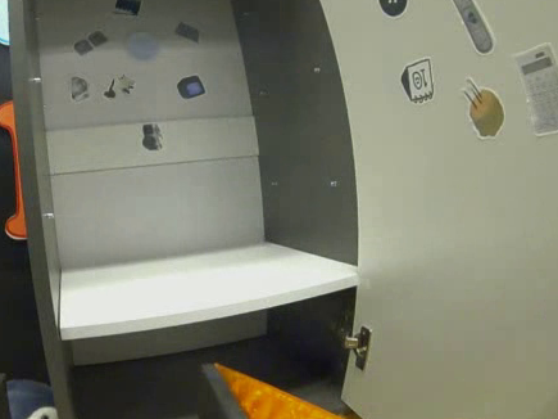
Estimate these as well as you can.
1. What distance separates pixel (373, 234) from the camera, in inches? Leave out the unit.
18
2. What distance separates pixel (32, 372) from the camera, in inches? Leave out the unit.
27
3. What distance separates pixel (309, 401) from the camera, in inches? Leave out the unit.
20
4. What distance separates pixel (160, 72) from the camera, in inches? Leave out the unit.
25
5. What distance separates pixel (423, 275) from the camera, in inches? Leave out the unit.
15
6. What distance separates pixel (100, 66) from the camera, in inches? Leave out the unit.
23
